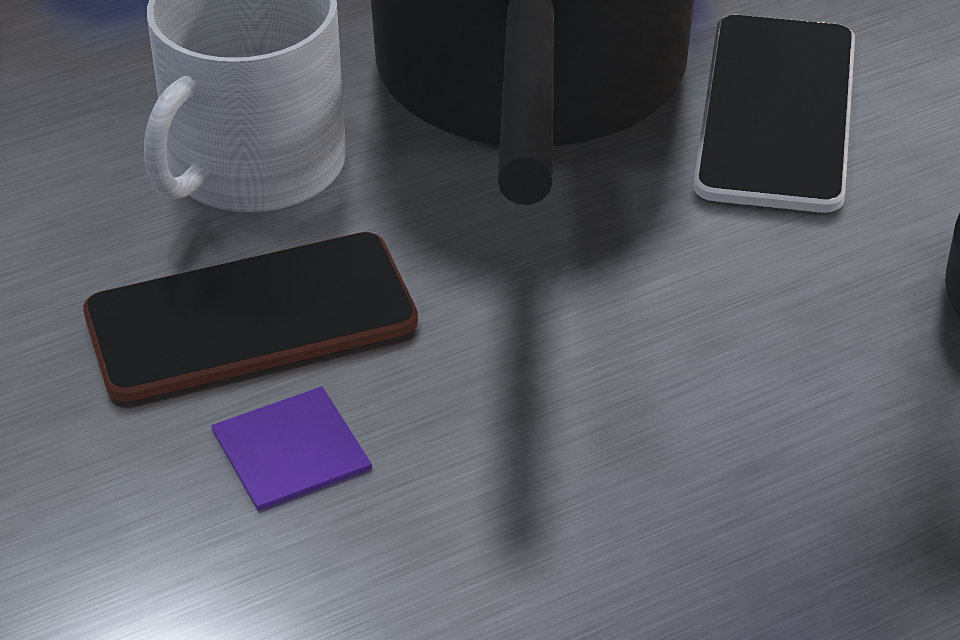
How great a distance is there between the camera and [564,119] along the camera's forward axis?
1.010m

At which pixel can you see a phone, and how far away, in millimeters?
(247, 315), 919 millimeters

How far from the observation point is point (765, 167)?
99.4 centimetres

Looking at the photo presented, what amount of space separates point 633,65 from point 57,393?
0.323m

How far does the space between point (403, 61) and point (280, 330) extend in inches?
7.11

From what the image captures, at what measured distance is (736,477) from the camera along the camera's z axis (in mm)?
857

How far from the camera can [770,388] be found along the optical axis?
0.896 metres

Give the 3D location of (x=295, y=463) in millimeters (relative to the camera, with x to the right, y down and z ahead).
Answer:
(-78, 60, 860)

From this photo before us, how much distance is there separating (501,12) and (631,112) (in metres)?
0.099

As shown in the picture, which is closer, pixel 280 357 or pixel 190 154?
pixel 280 357

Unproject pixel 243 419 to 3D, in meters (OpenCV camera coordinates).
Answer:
(-0.102, 0.043, 0.879)

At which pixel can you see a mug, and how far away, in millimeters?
(245, 104), 941 millimeters

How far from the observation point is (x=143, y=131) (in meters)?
1.031

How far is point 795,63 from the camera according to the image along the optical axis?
105.6 cm

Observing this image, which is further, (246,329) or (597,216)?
(597,216)

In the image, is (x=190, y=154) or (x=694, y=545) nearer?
(x=694, y=545)

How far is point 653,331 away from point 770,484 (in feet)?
0.337

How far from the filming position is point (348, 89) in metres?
1.056

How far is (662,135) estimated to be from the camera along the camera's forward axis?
102.6 centimetres
